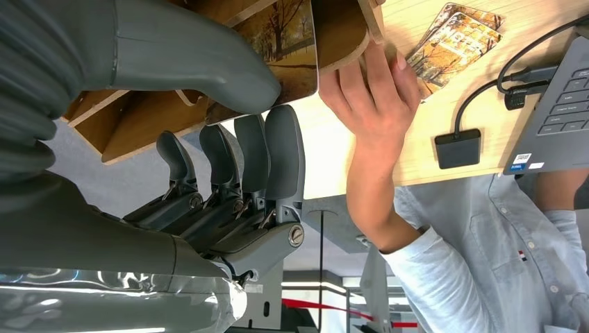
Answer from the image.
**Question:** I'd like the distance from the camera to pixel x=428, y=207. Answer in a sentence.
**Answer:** The z-distance from the camera to pixel x=428, y=207 is 0.81 m.

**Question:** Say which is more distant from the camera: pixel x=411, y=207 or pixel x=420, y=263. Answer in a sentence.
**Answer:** Measured from the camera, the farther of pixel x=411, y=207 and pixel x=420, y=263 is pixel x=411, y=207.

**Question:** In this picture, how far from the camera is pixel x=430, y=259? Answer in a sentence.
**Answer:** Measured from the camera, pixel x=430, y=259 is 0.60 m away.

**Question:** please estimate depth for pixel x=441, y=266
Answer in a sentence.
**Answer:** From the viewpoint of this photo, pixel x=441, y=266 is 0.60 m away.

